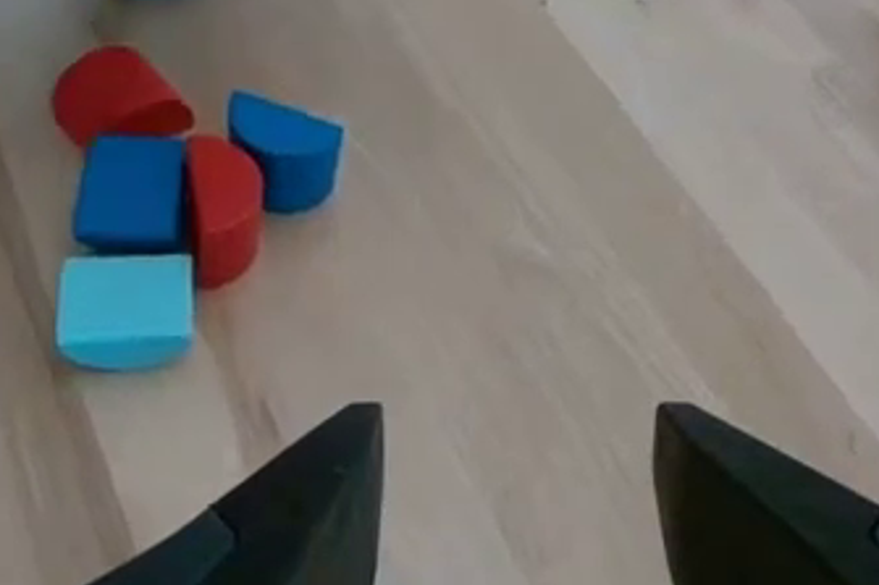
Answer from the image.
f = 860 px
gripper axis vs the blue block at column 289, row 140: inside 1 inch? No.
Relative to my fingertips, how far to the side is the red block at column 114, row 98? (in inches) 5 inches left, approximately.
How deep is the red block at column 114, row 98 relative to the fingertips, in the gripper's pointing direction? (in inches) Roughly 7 inches.
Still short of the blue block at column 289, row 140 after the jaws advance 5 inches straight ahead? Yes.
